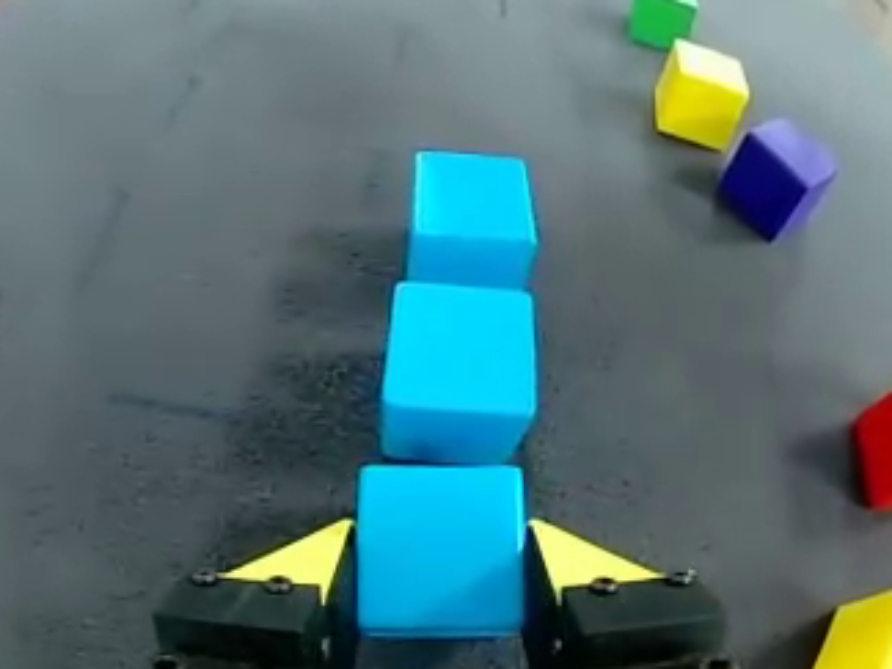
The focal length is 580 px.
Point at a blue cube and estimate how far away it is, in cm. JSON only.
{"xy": [458, 381], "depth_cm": 11.4}
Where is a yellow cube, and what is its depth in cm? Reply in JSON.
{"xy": [703, 92], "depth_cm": 19.8}
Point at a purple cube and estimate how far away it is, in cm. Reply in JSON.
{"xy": [777, 180], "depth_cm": 17.4}
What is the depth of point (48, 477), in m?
0.12
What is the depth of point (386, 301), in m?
0.16
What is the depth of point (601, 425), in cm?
14.3
